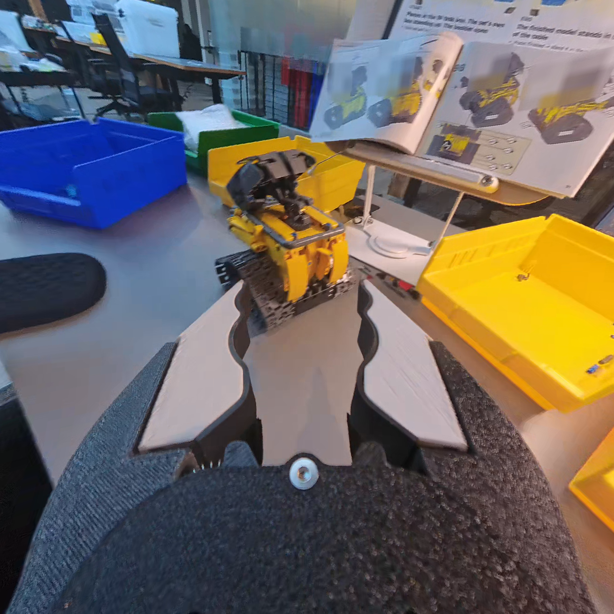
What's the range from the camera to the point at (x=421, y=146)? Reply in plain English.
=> The camera is 34.4 cm from the point at (x=421, y=146).
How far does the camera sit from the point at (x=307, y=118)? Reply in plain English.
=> That's 454.5 cm.
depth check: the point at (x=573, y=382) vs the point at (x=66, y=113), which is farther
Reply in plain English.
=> The point at (x=66, y=113) is the more distant one.
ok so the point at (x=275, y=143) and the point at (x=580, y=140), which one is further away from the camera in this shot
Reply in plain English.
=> The point at (x=275, y=143) sits farther back.
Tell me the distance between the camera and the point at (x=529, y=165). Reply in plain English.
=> Its depth is about 29.8 cm.
